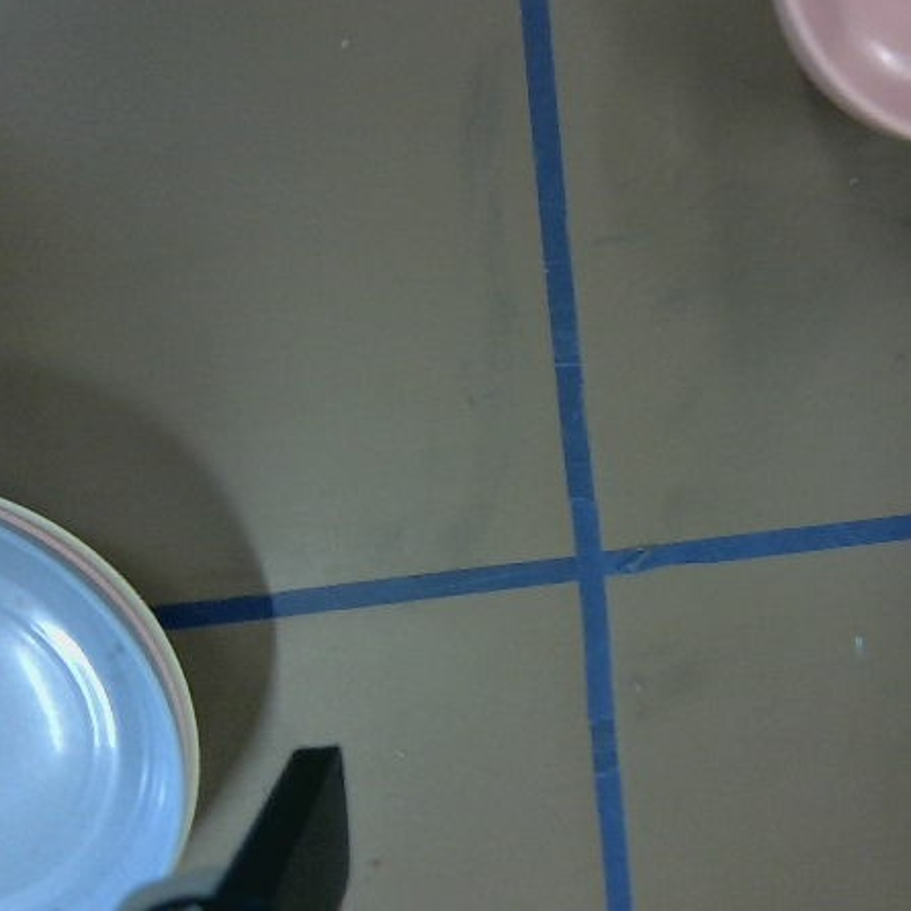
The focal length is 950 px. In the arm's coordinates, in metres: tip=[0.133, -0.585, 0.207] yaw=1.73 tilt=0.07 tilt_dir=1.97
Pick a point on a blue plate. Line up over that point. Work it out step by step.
Blue plate: at (44, 762)
Going straight down, the gripper lands at: (558, 534)
Error right in the image ≈ -0.192 m
Error up in the image ≈ -0.081 m
Image right, in the arm's axes = (cos(yaw), sin(yaw)) = (cos(1.73), sin(1.73)) = (-0.159, 0.987)
Image up, in the arm's axes = (-sin(yaw), cos(yaw)) = (-0.987, -0.159)
Move = error right × image right + error up × image up = -0.192 × (-0.159, 0.987) + (-0.081) × (-0.987, -0.159) = (0.110, -0.177) m
Target = tip + move = (0.133, -0.585) + (0.110, -0.177) = (0.243, -0.762) m
Length of the move = √(0.110² + (-0.177)²) = 0.208 m
Lined up before moving (within 0.02 m)? 0.208 ≥ 0.02, so no
